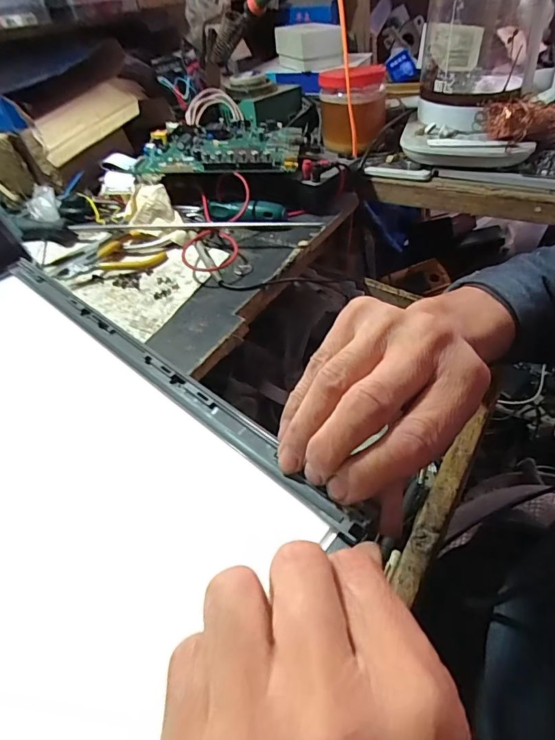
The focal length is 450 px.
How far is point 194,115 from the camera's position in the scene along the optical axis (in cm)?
62.5

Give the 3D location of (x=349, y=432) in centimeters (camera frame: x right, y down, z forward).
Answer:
(3.1, 2.5, 19.5)

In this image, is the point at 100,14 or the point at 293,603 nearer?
the point at 293,603

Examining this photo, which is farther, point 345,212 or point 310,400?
point 345,212

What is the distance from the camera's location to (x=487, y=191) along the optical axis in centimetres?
50.9

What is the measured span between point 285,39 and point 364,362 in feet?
2.60

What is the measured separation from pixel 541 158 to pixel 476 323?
0.38m

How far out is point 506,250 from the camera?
865 millimetres

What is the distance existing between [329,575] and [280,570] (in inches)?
0.60

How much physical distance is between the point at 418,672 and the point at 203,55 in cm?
86.3

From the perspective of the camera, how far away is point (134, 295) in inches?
18.01

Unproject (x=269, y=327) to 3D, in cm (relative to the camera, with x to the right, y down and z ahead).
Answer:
(-0.8, -5.5, 55.4)

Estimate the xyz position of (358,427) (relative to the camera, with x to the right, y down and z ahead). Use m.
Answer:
(0.035, 0.023, 0.192)

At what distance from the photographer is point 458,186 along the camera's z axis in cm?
52.7

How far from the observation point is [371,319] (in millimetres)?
223

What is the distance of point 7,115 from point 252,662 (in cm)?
64.1

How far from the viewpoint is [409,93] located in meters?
0.68

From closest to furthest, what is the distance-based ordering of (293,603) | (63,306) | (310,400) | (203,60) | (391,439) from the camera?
(293,603) → (391,439) → (310,400) → (63,306) → (203,60)

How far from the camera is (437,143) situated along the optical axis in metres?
0.52

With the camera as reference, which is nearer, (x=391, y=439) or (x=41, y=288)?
(x=391, y=439)

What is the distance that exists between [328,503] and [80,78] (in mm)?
679

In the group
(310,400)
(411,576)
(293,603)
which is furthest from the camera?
(411,576)

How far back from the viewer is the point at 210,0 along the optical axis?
65.0 centimetres
